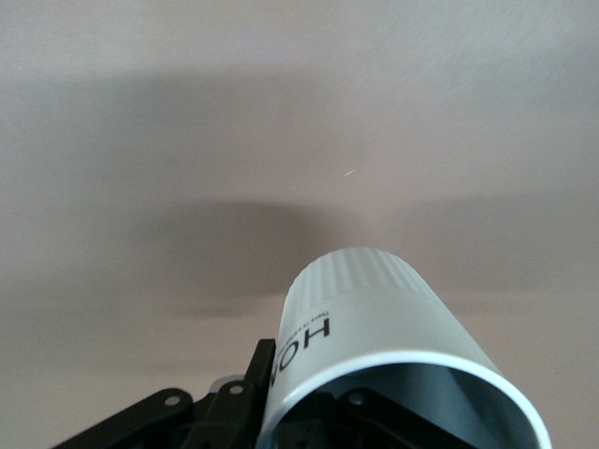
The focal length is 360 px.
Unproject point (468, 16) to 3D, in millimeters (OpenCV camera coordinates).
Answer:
(99, -125, 213)

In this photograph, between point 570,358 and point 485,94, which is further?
point 570,358

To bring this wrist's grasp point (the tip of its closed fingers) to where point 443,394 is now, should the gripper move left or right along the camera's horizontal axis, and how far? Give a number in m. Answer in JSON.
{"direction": "right", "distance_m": 0.068}

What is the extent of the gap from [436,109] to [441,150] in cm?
2.7

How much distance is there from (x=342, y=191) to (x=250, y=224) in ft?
0.240

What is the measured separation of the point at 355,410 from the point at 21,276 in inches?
12.67

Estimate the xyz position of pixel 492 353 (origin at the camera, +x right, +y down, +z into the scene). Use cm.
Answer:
(16.5, 11.0, 31.0)

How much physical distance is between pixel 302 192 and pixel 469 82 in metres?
0.129

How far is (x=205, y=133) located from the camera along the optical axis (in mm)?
249

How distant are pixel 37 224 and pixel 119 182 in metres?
0.080

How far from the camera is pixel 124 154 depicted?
10.13 inches

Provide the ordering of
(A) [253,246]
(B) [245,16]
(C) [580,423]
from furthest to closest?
1. (C) [580,423]
2. (A) [253,246]
3. (B) [245,16]

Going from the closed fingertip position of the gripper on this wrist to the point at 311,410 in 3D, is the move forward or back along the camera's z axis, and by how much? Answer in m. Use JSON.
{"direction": "back", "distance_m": 0.061}

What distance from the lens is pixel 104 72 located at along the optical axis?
236mm

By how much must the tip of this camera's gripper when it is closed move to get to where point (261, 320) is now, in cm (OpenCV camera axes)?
(-2.4, 2.1, 14.5)

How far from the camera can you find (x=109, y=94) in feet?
0.791

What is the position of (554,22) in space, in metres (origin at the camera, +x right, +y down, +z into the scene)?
(0.149, -0.120, 0.212)

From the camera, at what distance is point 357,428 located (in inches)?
4.05

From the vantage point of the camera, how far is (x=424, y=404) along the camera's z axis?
15.0cm

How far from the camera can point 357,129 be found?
243 millimetres

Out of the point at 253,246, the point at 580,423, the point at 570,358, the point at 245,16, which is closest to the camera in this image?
the point at 245,16

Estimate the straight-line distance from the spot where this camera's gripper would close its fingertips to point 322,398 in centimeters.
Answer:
5.1

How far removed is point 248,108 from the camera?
0.241 meters

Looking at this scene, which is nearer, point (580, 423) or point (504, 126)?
point (504, 126)

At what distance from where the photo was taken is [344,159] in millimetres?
251

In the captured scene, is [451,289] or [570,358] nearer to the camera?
[451,289]

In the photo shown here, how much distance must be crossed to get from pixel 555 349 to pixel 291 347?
296 mm
